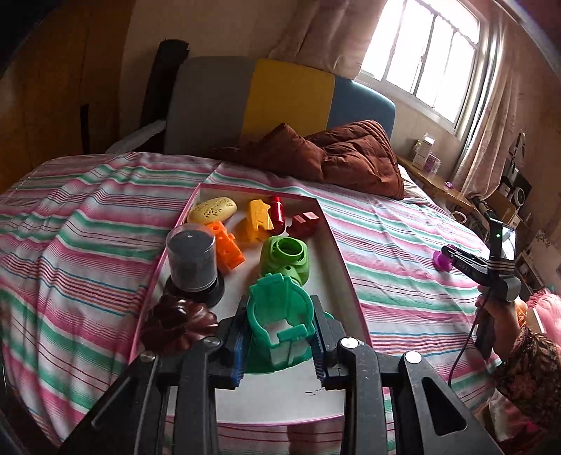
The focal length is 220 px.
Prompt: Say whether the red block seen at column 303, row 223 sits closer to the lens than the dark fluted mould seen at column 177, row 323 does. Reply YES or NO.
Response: NO.

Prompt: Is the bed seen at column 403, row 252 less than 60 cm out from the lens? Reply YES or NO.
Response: YES.

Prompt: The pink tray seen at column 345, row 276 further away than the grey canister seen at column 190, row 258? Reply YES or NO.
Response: YES.

